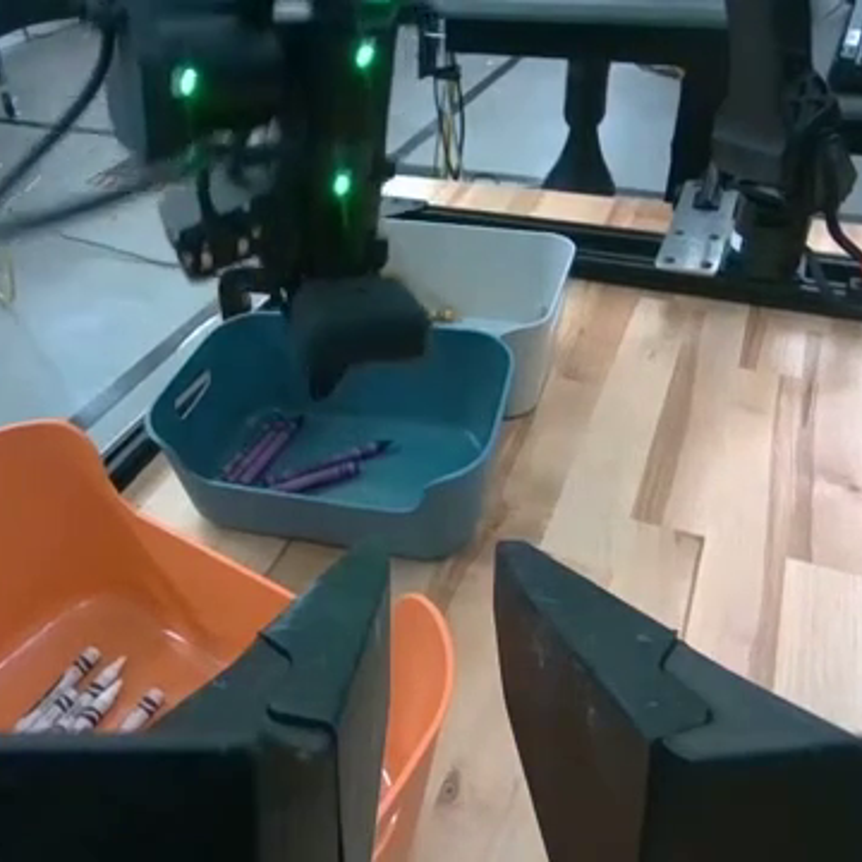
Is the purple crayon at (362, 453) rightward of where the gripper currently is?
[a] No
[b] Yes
a

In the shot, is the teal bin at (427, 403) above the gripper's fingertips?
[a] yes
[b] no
a

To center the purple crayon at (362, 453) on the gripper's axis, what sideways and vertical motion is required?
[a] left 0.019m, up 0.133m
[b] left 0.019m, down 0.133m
b

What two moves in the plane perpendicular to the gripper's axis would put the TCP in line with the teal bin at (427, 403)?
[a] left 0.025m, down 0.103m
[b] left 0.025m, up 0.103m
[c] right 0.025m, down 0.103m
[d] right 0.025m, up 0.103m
c

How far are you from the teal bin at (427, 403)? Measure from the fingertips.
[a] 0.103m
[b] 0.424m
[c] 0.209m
b

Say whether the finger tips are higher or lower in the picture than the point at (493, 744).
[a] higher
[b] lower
a

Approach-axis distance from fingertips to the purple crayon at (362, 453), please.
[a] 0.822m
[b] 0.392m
b

